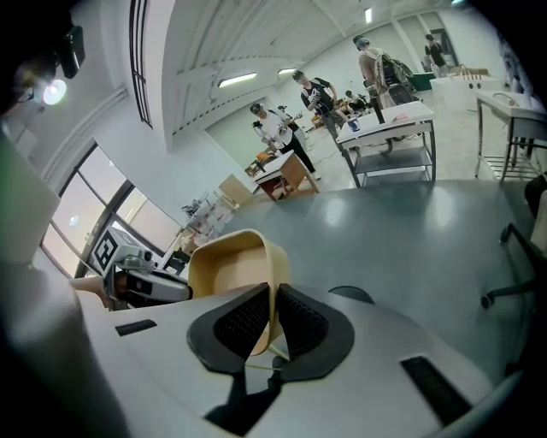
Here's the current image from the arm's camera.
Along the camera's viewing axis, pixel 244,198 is 3.87m out.
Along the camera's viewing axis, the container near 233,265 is 0.16m out.
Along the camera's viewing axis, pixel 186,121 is 2.48m out.
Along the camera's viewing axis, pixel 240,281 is 0.15m out.
